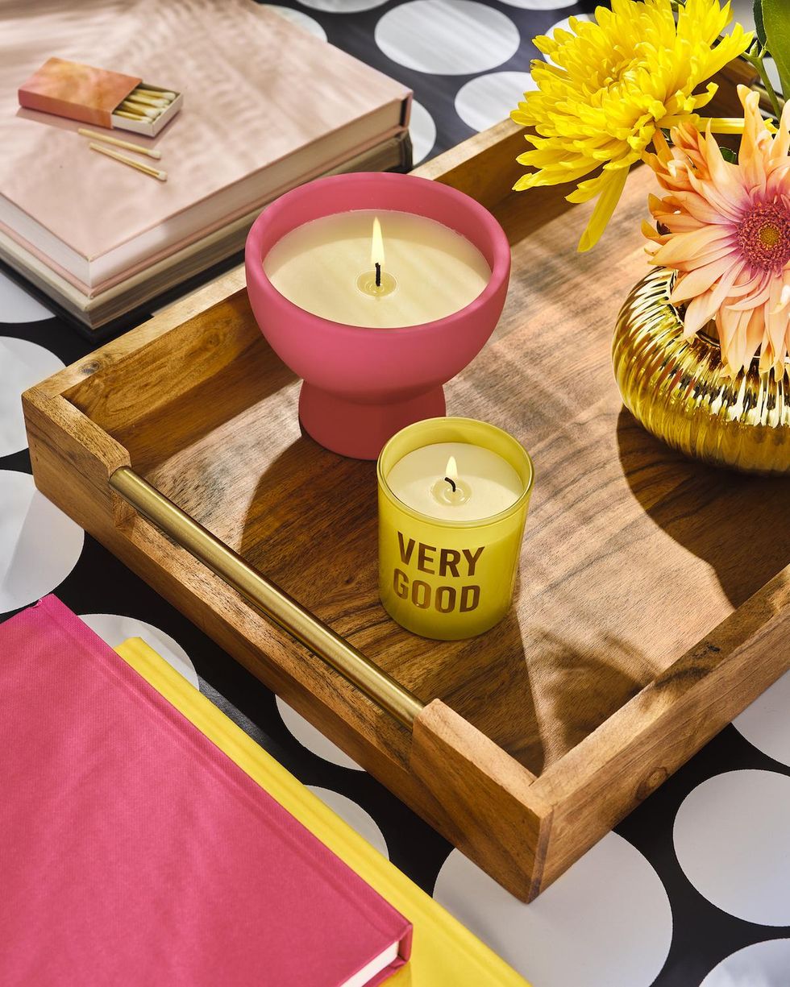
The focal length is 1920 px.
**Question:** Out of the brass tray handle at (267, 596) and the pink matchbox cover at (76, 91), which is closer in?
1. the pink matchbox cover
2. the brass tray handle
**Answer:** 2. the brass tray handle

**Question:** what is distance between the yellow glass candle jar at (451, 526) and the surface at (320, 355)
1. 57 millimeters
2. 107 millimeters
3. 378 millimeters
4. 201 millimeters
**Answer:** 2. 107 millimeters

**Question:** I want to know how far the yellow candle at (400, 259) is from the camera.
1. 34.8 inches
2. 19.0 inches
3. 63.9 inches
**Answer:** 1. 34.8 inches

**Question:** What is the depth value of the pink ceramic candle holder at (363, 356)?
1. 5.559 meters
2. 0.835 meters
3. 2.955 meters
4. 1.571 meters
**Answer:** 2. 0.835 meters

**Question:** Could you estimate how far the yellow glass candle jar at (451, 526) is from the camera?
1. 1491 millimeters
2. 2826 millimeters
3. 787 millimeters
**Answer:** 3. 787 millimeters

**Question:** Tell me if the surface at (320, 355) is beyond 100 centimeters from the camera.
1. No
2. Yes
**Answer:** 1. No

